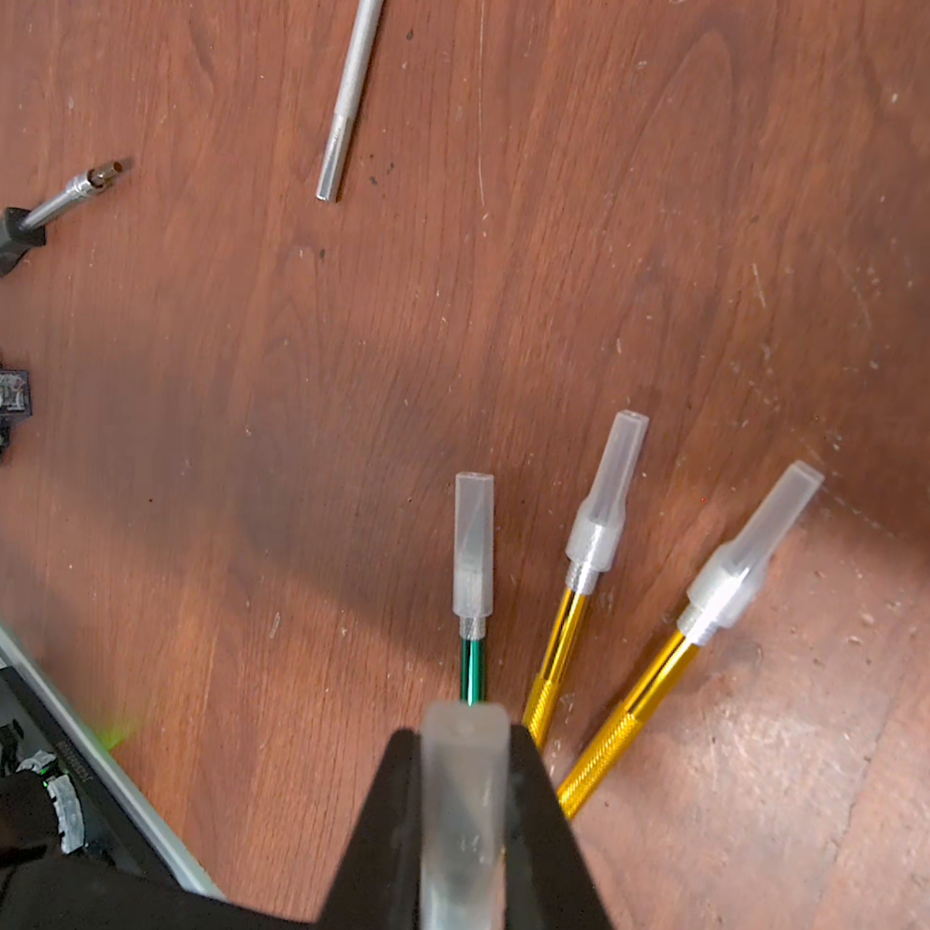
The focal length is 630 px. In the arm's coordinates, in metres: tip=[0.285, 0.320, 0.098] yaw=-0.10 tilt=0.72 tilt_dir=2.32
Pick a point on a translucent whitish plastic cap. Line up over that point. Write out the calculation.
Translucent whitish plastic cap: at (730, 579)
Going straight down, the gripper lands at: (649, 609)
Gap right in the picture ≈ 0.022 m
Gap up in the picture ≈ 0.013 m
Picture right, in the arm's axes = (cos(yaw), sin(yaw)) = (cos(-0.10), sin(-0.10)) = (0.995, -0.100)
Picture up, in the arm's axes = (-sin(yaw), cos(yaw)) = (0.100, 0.995)
Move = gap right · picture right + gap up · picture up = 0.022 · (0.995, -0.100) + 0.013 · (0.100, 0.995) = (0.023, 0.011) m
New position = tip + move = (0.285, 0.320) + (0.023, 0.011) = (0.308, 0.331) m
Distance to move = √(0.023² + 0.011²) = 0.025 m
Lined up before moving (within 0.02 m)? 0.025 ≥ 0.02, so no
